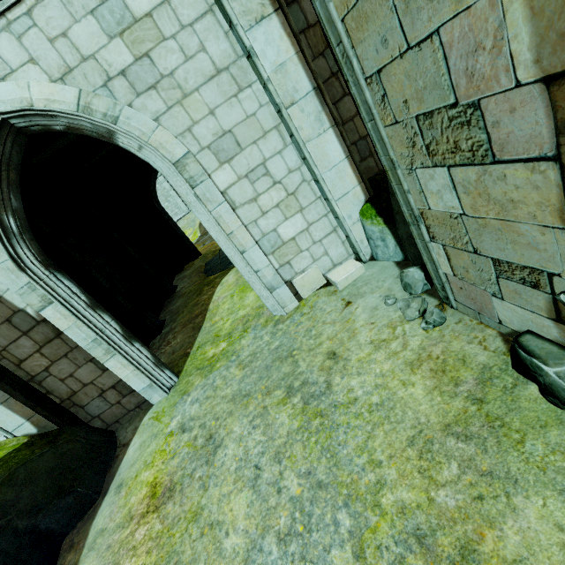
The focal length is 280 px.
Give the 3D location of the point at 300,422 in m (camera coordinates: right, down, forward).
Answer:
(0.21, 1.65, 3.32)

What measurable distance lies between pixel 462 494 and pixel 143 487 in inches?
156

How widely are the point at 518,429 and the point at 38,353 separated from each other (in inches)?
258

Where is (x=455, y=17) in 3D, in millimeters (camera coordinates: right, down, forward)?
(867, -1332, 1419)

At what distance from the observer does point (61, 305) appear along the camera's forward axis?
4.55 meters

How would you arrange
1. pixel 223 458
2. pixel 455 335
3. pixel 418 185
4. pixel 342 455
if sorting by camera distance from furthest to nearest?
pixel 223 458
pixel 455 335
pixel 342 455
pixel 418 185

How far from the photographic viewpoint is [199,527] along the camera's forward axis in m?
2.99

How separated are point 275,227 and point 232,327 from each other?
2750 millimetres

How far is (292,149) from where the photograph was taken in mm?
4668

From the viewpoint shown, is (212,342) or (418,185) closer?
(418,185)

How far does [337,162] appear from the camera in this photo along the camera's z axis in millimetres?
4566

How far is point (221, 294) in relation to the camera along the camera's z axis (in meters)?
8.63

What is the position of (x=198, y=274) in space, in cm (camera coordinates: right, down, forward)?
(-377, -34, 1262)

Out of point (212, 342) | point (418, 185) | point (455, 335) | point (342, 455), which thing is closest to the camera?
point (418, 185)

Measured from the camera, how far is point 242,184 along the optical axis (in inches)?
184

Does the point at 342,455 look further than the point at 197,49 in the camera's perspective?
No

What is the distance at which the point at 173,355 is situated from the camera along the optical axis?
6.93 m

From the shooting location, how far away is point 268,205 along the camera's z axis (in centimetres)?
487

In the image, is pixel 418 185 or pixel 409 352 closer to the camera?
pixel 418 185

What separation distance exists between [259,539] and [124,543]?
2030 mm

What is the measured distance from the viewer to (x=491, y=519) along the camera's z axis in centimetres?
187

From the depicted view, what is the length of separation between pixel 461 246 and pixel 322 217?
2.91m

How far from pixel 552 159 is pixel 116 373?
6227 millimetres
